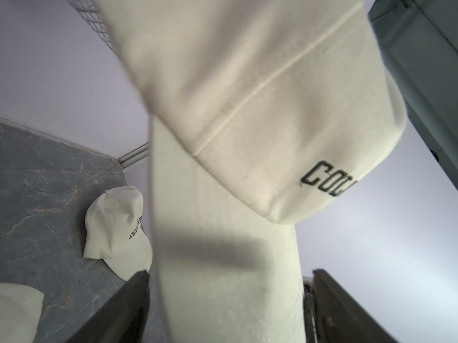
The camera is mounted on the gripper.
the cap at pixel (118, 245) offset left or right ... left by 23.0 centimeters
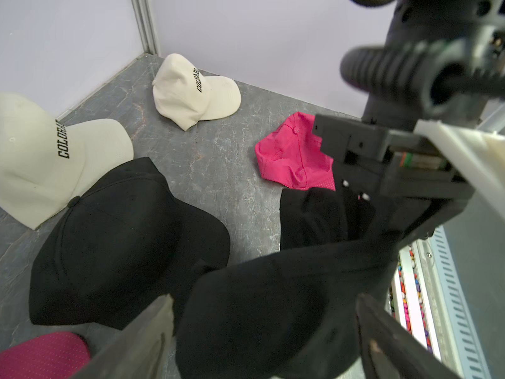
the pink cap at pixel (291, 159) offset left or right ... right by 7.2 centimeters
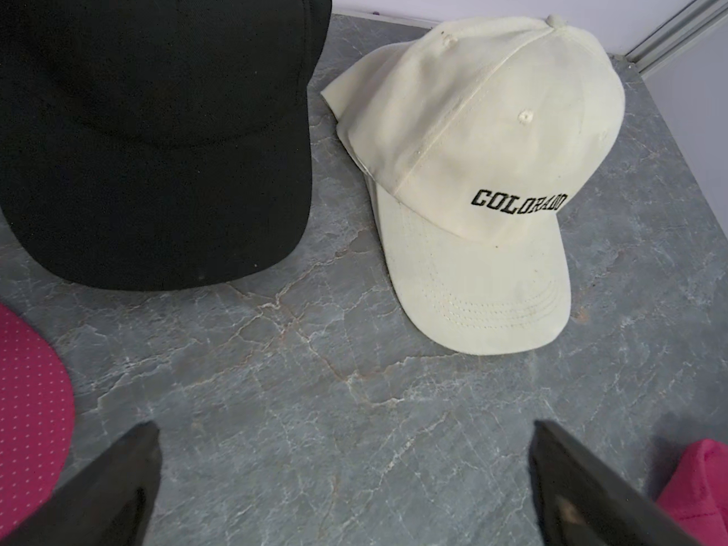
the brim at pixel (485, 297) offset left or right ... right by 11.1 centimeters
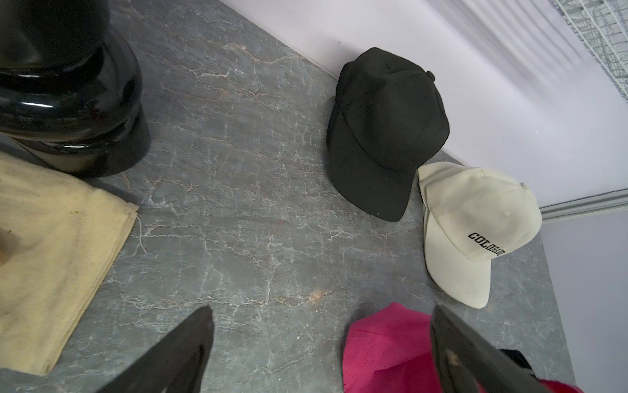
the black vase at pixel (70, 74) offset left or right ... left by 15.9 centimeters
